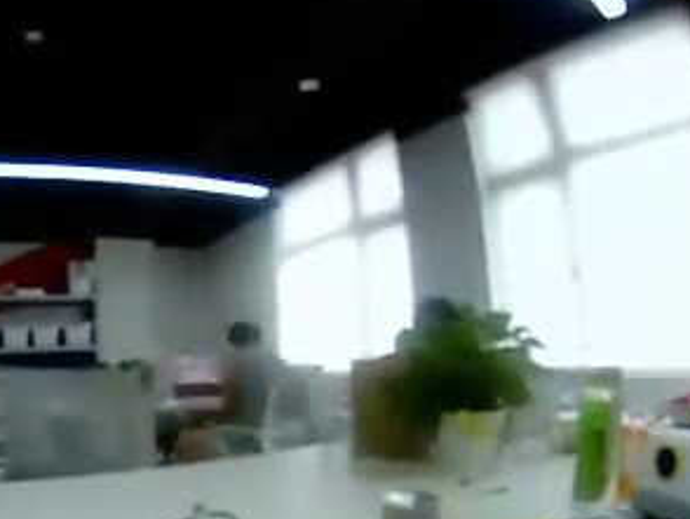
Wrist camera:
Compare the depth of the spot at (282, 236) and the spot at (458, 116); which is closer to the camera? the spot at (458, 116)
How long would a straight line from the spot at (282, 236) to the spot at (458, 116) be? 2.10 m
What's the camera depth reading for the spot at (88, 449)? 1.28 m
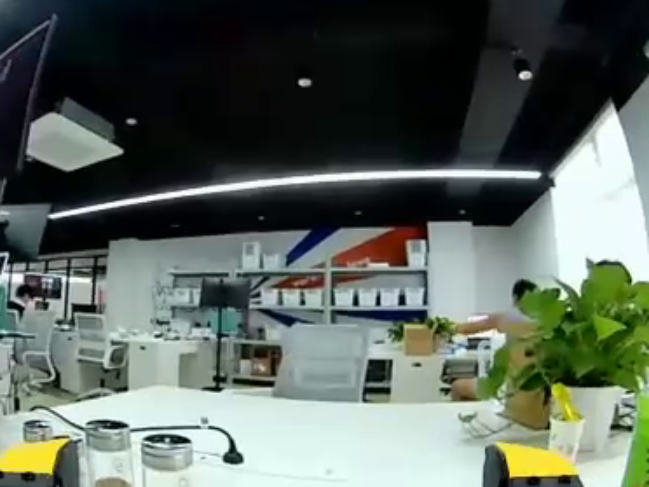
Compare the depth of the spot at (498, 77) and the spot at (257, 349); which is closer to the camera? the spot at (498, 77)
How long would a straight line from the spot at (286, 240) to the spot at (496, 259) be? 3.17 m
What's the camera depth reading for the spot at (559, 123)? 2.99 m
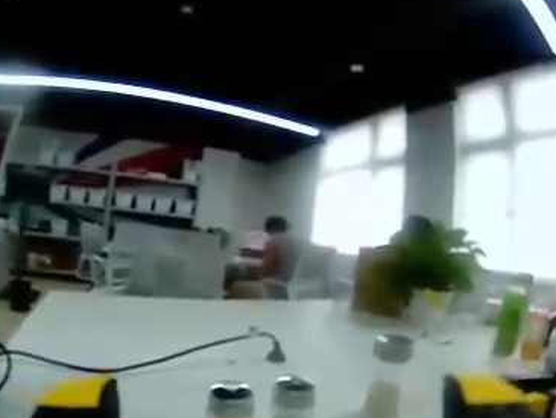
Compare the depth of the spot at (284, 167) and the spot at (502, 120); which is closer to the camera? the spot at (502, 120)
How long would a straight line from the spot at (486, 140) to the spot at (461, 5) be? 1.21 m
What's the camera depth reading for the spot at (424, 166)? 2.92 m
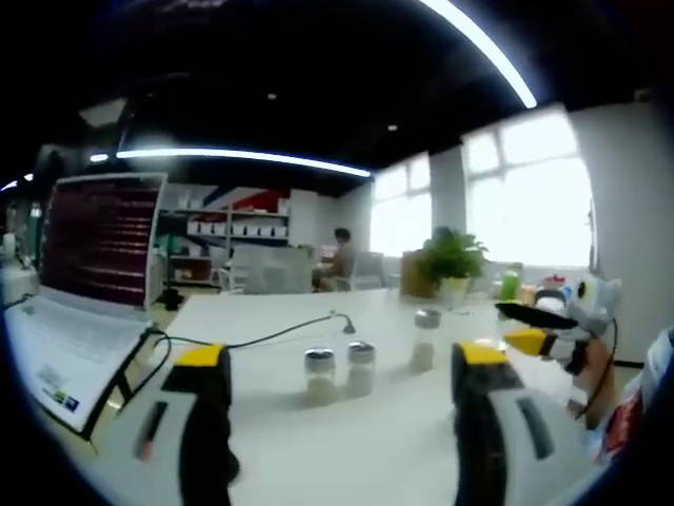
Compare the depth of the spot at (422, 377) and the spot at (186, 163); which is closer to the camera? the spot at (422, 377)
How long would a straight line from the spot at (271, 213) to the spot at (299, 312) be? 4.41 m
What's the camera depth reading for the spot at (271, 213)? 4.83 m
